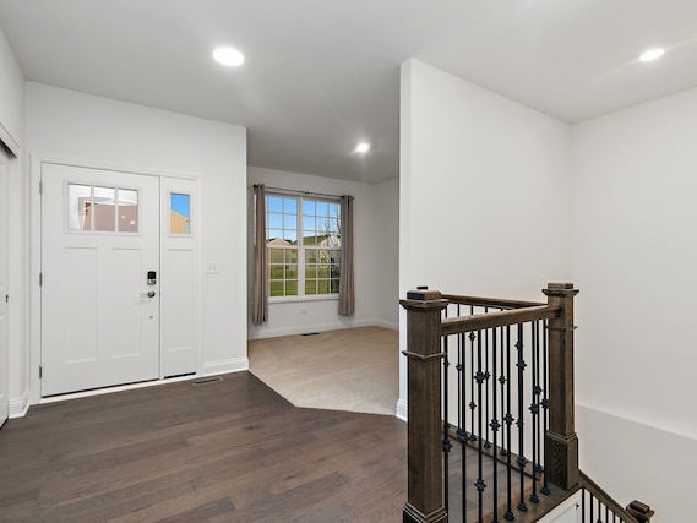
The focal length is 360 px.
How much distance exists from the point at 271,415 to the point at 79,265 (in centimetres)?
212

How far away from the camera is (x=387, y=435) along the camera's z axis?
2.46 metres

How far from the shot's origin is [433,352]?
1386mm

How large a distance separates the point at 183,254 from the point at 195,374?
1216mm

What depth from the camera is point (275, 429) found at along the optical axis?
2.50m

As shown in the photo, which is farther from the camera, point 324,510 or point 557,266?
point 557,266

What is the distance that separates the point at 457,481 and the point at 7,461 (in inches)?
101

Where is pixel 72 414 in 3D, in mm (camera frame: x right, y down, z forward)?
(-2099, 1165, 2665)

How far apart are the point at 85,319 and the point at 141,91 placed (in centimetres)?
205

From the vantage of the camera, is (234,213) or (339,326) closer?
(234,213)

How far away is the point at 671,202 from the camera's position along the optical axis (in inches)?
137

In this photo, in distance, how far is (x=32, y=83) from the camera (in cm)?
287

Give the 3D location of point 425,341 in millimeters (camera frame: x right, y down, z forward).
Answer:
(290, 301, 1380)

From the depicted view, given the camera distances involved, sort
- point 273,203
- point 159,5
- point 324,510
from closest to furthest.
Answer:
1. point 324,510
2. point 159,5
3. point 273,203

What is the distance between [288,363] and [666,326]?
3.77 metres

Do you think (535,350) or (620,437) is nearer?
(535,350)

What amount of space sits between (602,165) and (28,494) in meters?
5.27

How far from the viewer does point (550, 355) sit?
200cm

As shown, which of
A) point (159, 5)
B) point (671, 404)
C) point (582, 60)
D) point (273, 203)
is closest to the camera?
point (159, 5)

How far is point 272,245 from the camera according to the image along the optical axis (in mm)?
5864

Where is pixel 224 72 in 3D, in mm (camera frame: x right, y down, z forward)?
(-985, -1495, 2828)

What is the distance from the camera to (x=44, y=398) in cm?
291

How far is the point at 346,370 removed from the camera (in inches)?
155
